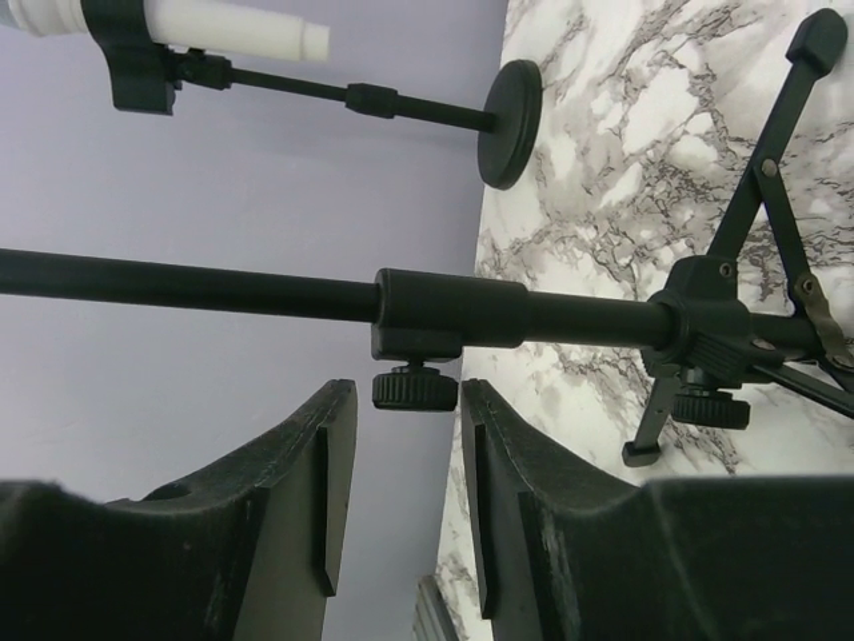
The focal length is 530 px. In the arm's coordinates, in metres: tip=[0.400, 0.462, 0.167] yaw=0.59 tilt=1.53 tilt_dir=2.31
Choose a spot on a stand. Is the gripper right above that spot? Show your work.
Stand: pixel (147, 72)
Going straight down, the gripper lands at: (808, 432)
Error right in the image ~ -0.146 m
Error up in the image ~ 0.301 m
Image right, in the arm's axes = (cos(yaw), sin(yaw)) = (cos(0.59), sin(0.59)) = (0.831, 0.556)
Image up, in the arm's axes = (-sin(yaw), cos(yaw)) = (-0.556, 0.831)
Move = error right * image right + error up * image up = -0.146 * (0.831, 0.556) + 0.301 * (-0.556, 0.831) = (-0.289, 0.169) m
New position = tip + move = (0.400, 0.462) + (-0.289, 0.169) = (0.111, 0.631) m
Distance to move = sqrt((-0.289)**2 + 0.169**2) = 0.335 m
Lined up (within 0.02 m)? 0.335 >= 0.02, so no
